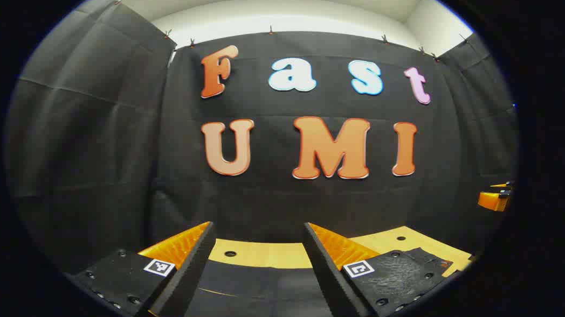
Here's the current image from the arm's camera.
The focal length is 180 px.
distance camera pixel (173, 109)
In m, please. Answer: About 0.859 m.
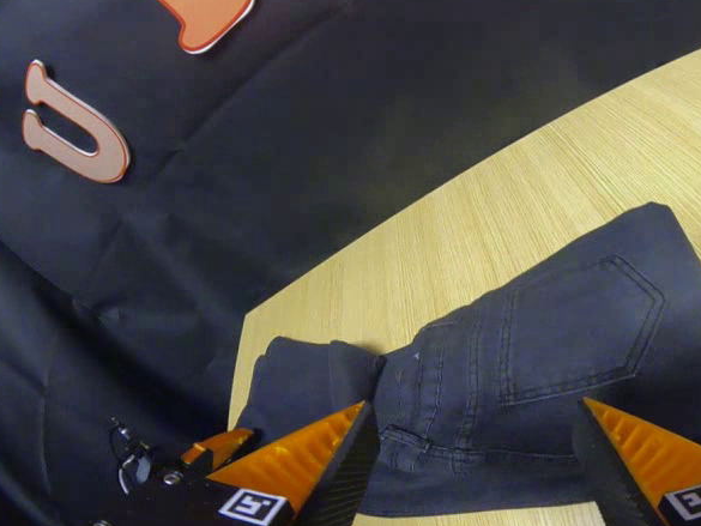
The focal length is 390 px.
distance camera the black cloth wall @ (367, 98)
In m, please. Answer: About 0.434 m.
